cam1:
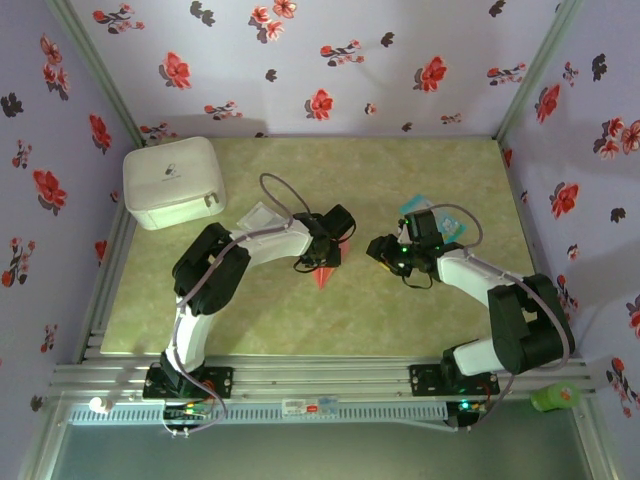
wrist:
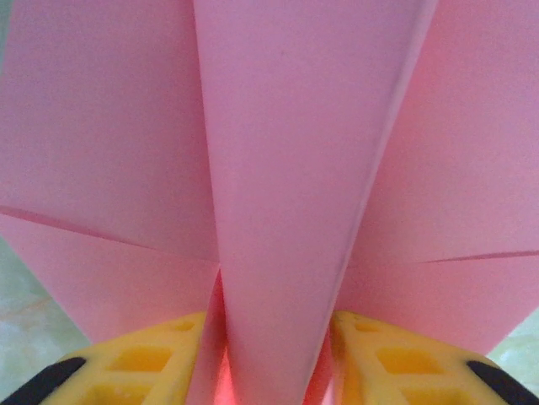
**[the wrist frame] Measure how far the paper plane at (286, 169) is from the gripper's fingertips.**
The fingertips are 5.0cm from the paper plane at (286, 169).

